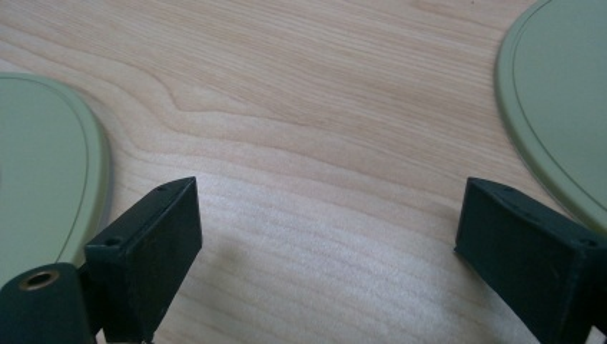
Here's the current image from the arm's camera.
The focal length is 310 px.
Give the 3D distance separating the point at 43,178 and point 53,255. I need it in cm. Reply in plain English. Answer: It's about 3.4 centimetres.
Is it point 454,295 or the point at 43,178 that's closer to the camera? Reply in plain English. Answer: Should be point 454,295.
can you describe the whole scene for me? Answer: a gripper with two dark fingers is open above a pale surface with a wood grain pattern. two flat green discs are cut off by the edges of the view, one on the left and one at the upper right. the space between the fingers is empty.
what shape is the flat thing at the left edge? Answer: it looks round, like a disc.
What distance separates point 357,82 from the camera? I need it in cm. Reply in plain English. Answer: Roughly 13.7 centimetres from the viewpoint.
Check whether point 119,227 lies at a greater depth than point 211,198. (Y/N) Answer: N
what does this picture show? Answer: it shows a robot gripper's two dark fingers over a light wood-grain surface, with a round, flat green object partly in view on each side.
